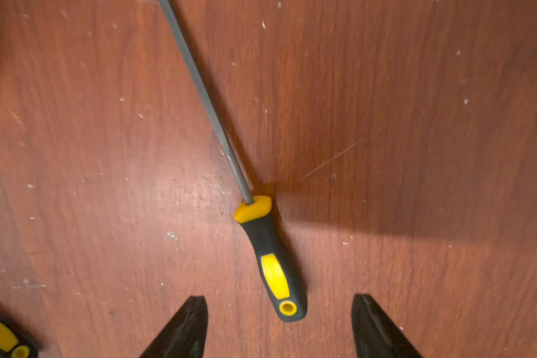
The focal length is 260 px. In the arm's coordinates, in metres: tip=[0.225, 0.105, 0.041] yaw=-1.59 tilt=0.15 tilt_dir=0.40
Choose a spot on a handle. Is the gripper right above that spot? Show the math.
Handle: at (271, 254)
Where the gripper would land: (288, 269)
Error right in the image ≈ -0.007 m
Error up in the image ≈ 0.008 m
Image right, in the arm's axes = (cos(yaw), sin(yaw)) = (cos(-1.59), sin(-1.59)) = (-0.019, -1.000)
Image up, in the arm's axes = (-sin(yaw), cos(yaw)) = (1.000, -0.019)
Move = error right × image right + error up × image up = -0.007 × (-0.019, -1.000) + 0.008 × (1.000, -0.019) = (0.008, 0.007) m
New position = tip + move = (0.225, 0.105) + (0.008, 0.007) = (0.233, 0.112) m
Distance to move = √(0.008² + 0.007²) = 0.011 m
Lined up (within 0.02 m)? 0.011 < 0.02, so yes
